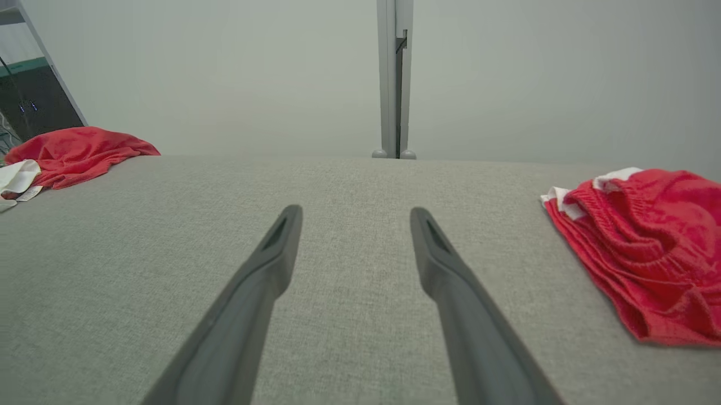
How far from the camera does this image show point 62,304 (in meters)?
0.209

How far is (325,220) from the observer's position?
272 millimetres

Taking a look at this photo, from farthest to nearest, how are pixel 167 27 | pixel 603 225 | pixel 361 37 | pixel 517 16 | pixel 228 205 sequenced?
pixel 167 27, pixel 361 37, pixel 517 16, pixel 228 205, pixel 603 225

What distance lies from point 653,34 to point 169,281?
79.0 cm

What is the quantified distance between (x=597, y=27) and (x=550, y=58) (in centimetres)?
8.4

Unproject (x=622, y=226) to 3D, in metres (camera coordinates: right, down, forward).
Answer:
(0.202, 0.021, 0.204)

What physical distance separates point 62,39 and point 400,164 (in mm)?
1042

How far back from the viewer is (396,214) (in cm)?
27.2

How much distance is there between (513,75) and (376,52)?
279 millimetres

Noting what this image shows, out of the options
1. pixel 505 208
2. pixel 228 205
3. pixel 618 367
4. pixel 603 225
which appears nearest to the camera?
pixel 618 367

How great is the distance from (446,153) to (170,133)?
0.799 m

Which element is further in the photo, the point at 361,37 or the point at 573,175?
the point at 361,37

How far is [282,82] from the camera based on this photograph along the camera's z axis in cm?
65.1

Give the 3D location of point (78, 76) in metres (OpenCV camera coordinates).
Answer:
(-0.841, -0.371, 0.777)

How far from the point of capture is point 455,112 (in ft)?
1.973

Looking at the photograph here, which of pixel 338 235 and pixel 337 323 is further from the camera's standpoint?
pixel 338 235

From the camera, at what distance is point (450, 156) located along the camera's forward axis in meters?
0.658

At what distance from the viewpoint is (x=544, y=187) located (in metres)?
0.303

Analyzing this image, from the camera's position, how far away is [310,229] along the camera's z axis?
0.856 ft

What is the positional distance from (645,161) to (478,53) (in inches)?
17.00

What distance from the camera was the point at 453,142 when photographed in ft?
2.099

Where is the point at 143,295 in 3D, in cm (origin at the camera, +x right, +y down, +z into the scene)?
(-16.9, 7.5, 21.0)

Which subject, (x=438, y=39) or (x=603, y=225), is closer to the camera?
(x=603, y=225)
